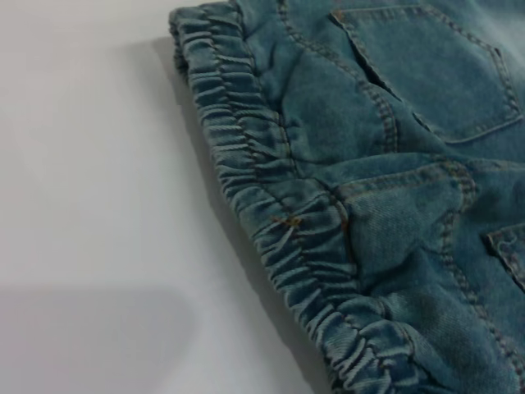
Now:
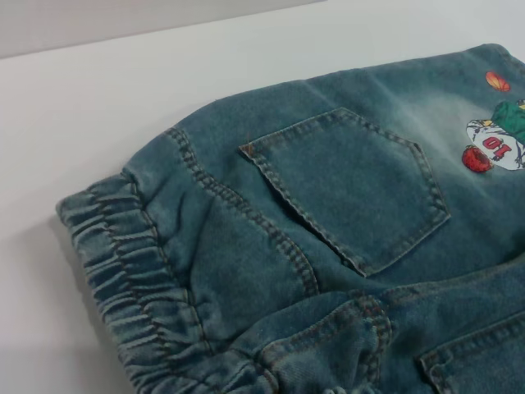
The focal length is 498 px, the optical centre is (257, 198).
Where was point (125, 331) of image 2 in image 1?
[220, 136]
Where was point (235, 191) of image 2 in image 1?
[324, 45]
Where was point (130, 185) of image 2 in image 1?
[236, 14]
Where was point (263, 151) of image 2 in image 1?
[351, 21]
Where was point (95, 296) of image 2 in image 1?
[197, 101]
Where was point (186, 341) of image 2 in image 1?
[273, 155]
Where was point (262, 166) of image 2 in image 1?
[350, 32]
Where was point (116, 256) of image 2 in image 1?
[218, 72]
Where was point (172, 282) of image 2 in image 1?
[265, 106]
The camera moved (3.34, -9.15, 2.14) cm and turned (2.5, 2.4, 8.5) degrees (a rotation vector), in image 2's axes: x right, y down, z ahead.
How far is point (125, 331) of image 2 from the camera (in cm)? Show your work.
Same point in image 1: (220, 136)
Lens distortion: small
With the camera's turn undone = (220, 136) rotated by (-2.5, -2.4, -8.5) degrees = (192, 165)
Parallax in y = 165 − 331 = -166 px
Pixels from centre = 165 − 198 = -33 px
Depth = (focal length × move down − pixels from centre × move ahead) ÷ parallax = (498 × (-9.15) − (-33) × 2.14) ÷ (-166) = (-4556.7 − (-70.62)) ÷ (-166) = -4486.08 ÷ (-166) = 27.0 cm
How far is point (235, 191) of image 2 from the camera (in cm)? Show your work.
Same point in image 1: (324, 45)
Lens distortion: small
With the camera's turn undone = (324, 45) rotated by (-2.5, -2.4, -8.5) degrees = (281, 62)
Parallax in y = 62 − 191 = -129 px
Pixels from centre = 62 − 198 = -136 px
Depth = (focal length × move down − pixels from centre × move ahead) ÷ parallax = (498 × (-9.15) − (-136) × 2.14) ÷ (-129) = (-4556.7 − (-291.04)) ÷ (-129) = -4265.66 ÷ (-129) = 33.1 cm
